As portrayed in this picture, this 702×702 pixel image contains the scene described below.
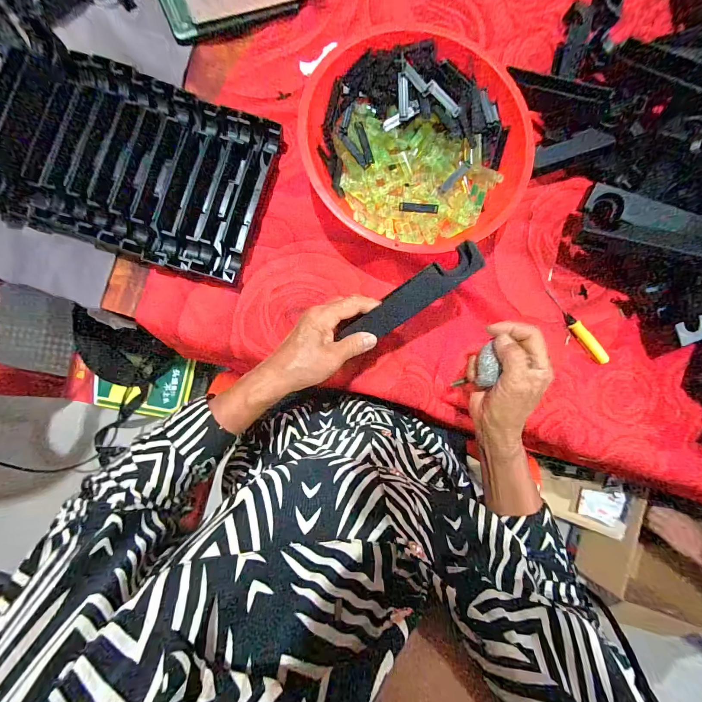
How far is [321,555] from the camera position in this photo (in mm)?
199

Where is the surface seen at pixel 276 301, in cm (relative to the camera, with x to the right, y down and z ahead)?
(-8.9, -5.9, 39.5)

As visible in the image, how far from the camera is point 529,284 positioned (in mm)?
430

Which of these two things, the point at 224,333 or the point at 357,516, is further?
the point at 224,333

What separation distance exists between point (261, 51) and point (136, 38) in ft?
0.51

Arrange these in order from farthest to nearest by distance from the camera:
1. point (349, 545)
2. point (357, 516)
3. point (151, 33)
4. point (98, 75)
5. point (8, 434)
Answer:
point (8, 434)
point (151, 33)
point (98, 75)
point (357, 516)
point (349, 545)

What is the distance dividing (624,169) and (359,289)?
0.36m

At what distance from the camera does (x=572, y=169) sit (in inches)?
17.12

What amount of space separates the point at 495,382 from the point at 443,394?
11.2 cm

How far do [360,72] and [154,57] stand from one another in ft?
0.89

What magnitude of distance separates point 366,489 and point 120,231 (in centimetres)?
37.5

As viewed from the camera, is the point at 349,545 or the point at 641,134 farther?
the point at 641,134

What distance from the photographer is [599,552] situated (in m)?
0.87

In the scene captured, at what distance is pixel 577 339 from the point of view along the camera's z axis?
1.442 feet

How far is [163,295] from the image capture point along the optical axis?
385 mm

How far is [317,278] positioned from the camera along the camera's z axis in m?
0.40

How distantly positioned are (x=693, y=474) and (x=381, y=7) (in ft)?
2.52

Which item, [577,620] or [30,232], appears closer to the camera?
[577,620]

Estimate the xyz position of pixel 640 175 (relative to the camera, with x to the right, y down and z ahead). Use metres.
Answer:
(0.354, -0.214, 0.398)

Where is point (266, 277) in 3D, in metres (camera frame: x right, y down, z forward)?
(-0.100, -0.089, 0.396)

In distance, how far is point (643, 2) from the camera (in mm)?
465

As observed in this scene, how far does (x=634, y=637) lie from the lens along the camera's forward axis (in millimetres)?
1302

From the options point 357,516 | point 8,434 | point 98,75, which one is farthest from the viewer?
point 8,434
